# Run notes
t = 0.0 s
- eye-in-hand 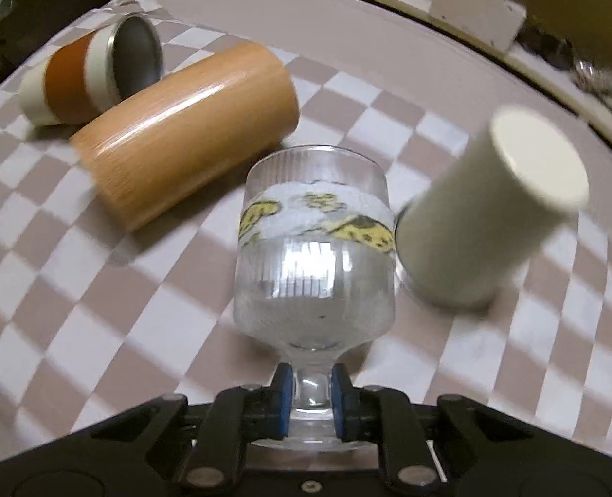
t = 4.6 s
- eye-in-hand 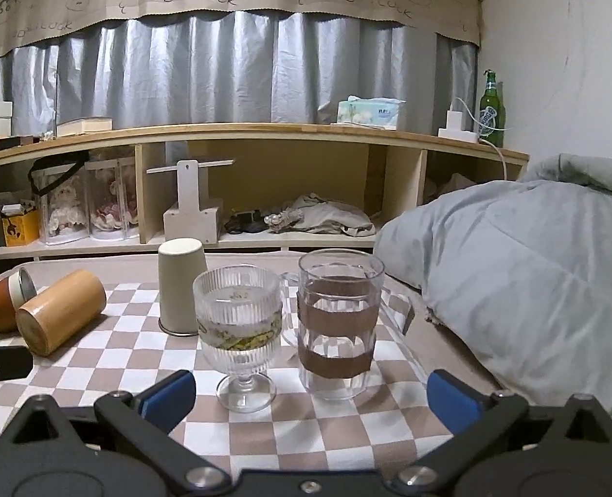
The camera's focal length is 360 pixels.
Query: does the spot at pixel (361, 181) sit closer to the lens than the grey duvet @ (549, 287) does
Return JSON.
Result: {"answer": false}
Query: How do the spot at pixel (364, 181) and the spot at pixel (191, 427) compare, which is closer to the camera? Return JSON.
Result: {"answer": "spot at pixel (191, 427)"}
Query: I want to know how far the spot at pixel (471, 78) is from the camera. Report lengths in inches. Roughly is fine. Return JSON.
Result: {"answer_in": 43}
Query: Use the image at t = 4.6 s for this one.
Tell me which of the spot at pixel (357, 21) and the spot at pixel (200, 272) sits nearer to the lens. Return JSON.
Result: {"answer": "spot at pixel (200, 272)"}
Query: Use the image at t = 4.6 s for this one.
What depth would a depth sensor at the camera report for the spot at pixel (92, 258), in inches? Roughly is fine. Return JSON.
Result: {"answer_in": 30}
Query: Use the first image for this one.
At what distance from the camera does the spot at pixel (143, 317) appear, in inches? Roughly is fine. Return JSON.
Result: {"answer_in": 7}
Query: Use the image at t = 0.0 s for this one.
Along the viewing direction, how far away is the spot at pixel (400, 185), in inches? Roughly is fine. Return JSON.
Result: {"answer_in": 9}
